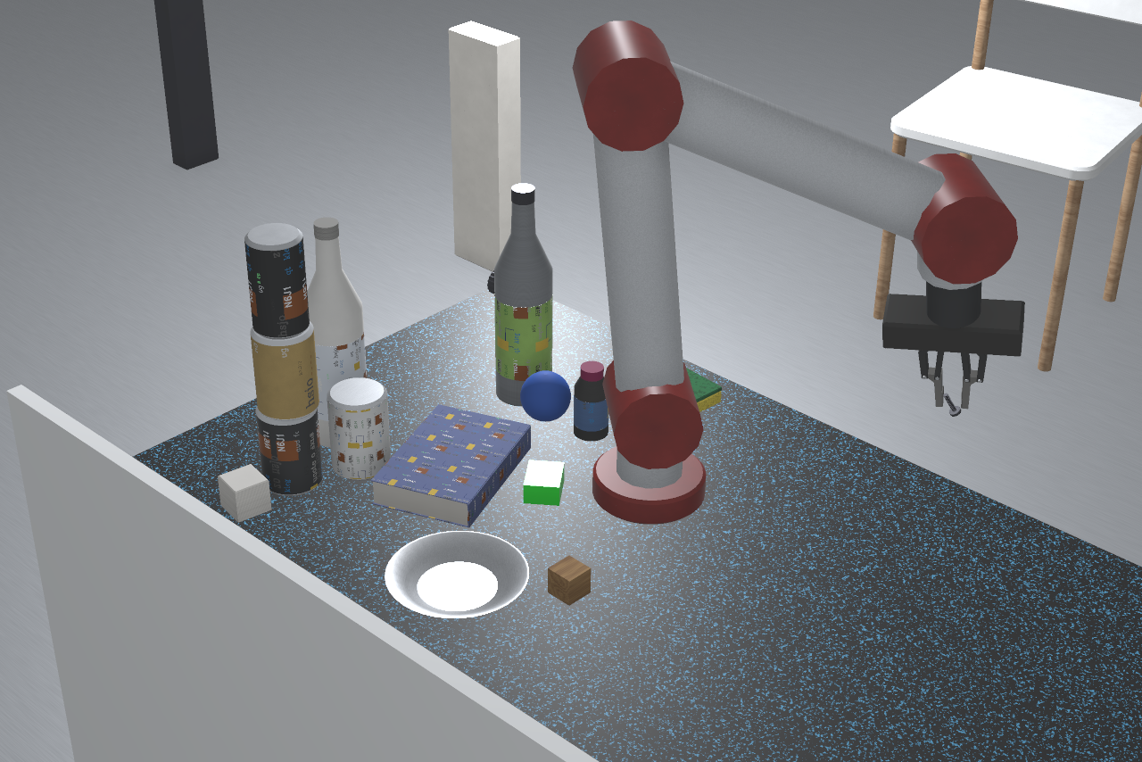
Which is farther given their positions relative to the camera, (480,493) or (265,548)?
(480,493)

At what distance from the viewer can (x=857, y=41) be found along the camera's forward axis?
5315 millimetres

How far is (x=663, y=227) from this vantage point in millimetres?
1916

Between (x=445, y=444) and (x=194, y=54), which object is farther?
(x=194, y=54)

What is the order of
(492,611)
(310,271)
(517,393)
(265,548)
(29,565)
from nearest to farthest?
(265,548)
(492,611)
(517,393)
(29,565)
(310,271)

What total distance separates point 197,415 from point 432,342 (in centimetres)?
111.8

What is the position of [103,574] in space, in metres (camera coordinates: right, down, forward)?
(-0.551, 0.227, 2.038)

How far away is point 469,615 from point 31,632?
48.71 inches

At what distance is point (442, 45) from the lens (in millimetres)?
5246

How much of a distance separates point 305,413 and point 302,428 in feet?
0.07

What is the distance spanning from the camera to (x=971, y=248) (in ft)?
6.11

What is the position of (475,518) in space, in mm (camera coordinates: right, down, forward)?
(-114, 166, 2087)

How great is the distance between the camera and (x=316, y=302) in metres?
2.12

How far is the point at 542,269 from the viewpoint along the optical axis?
7.290 ft

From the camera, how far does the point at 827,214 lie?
4250mm

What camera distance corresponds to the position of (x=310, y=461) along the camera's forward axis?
211.0 cm

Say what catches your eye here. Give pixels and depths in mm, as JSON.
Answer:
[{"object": "can", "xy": [359, 427], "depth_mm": 2111}]

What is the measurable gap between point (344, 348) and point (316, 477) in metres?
0.16
